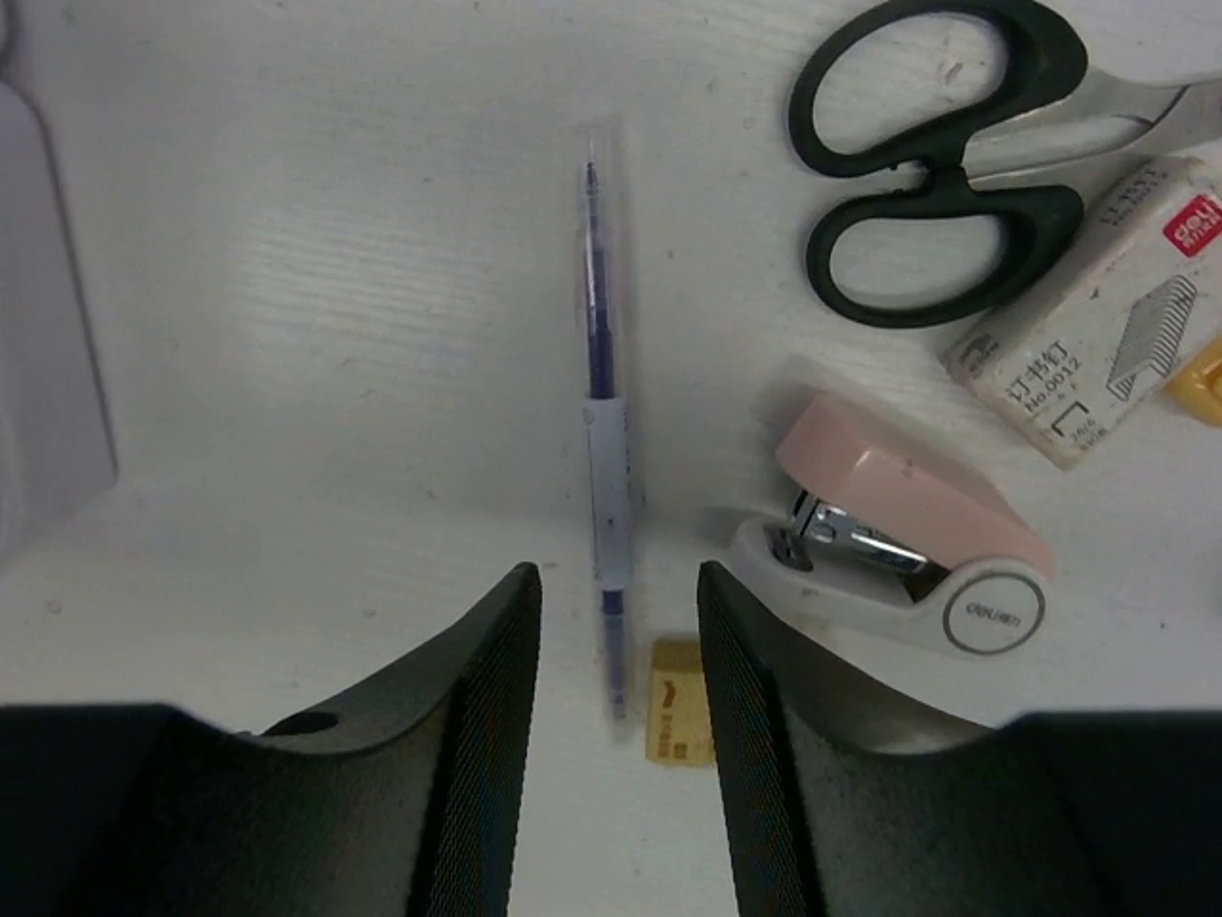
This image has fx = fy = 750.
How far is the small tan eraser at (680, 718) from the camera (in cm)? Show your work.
True size ~ 3.4 cm
Edge pixels: (680, 639), (680, 765)
Size in pixels = 765 - 639 = 126 px
Depth = focal length * true size / size in pixels = 750 * 3.4 / 126 = 20.2 cm
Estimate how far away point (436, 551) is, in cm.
18.6
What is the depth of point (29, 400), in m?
0.146
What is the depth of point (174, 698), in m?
0.211
